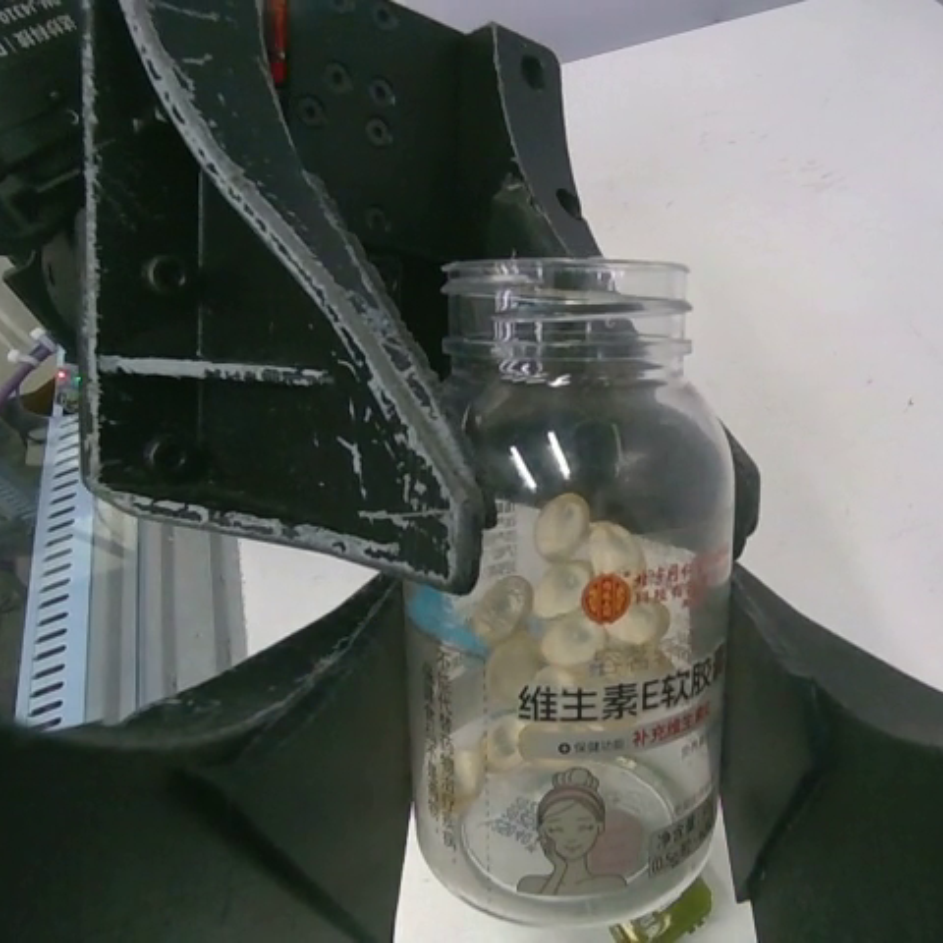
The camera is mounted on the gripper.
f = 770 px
Work out how far the pill bottle near (566, 682) is from the camera's viewpoint. Give it in m. Number only.
0.100
